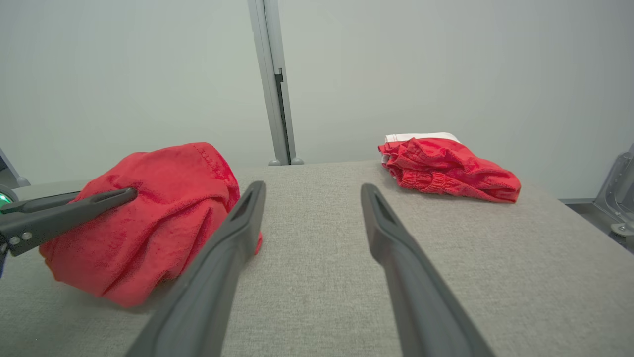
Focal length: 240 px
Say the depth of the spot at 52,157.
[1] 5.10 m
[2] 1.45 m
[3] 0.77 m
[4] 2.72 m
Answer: 3
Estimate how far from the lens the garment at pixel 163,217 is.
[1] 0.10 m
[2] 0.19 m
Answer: 2
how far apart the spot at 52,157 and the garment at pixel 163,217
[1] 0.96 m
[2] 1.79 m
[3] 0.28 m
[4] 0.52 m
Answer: 1
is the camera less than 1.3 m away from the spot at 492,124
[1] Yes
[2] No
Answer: 1
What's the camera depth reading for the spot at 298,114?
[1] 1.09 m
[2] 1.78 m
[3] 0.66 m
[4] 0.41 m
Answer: 3
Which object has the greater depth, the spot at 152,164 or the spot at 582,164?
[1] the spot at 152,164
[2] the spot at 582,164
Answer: 2
